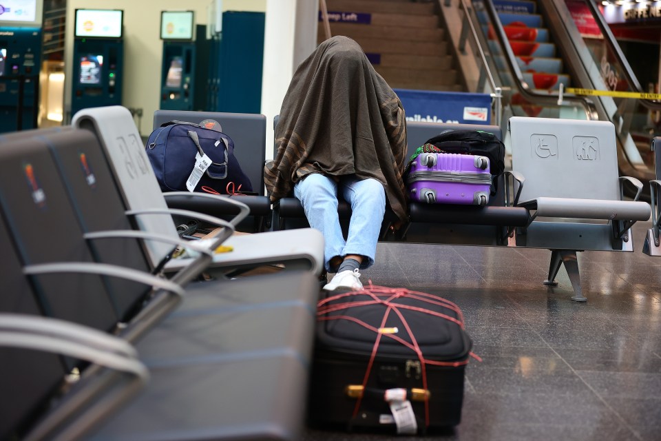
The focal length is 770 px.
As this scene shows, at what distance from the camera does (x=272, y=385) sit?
1420 mm

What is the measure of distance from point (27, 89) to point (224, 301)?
26.7ft

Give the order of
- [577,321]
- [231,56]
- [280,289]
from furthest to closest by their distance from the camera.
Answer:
[231,56] > [577,321] > [280,289]

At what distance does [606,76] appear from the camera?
9.30 m

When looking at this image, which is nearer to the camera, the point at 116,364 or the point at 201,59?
the point at 116,364

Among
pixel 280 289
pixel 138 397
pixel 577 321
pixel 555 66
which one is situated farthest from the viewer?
pixel 555 66

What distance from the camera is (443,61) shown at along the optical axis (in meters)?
10.9

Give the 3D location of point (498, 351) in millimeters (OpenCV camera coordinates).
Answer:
(688, 533, 3158)

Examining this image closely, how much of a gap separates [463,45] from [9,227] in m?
9.57

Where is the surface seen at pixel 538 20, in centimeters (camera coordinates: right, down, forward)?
(305, -293, 1133)

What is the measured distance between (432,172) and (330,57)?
76 cm

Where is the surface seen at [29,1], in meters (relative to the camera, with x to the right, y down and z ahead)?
(-3.49, -2.54, 8.99)

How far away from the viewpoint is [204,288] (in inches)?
88.5

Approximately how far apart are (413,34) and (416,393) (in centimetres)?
993

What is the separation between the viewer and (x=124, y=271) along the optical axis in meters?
1.53

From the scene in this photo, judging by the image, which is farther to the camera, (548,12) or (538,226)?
(548,12)

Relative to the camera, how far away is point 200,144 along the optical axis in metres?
3.94

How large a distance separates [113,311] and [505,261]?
156 inches

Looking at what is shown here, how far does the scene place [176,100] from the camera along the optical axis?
9.16 m

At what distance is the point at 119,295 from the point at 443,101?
564 cm

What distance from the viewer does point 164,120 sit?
4.46 m

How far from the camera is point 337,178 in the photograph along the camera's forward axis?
12.6 feet

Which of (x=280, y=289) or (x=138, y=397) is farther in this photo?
(x=280, y=289)
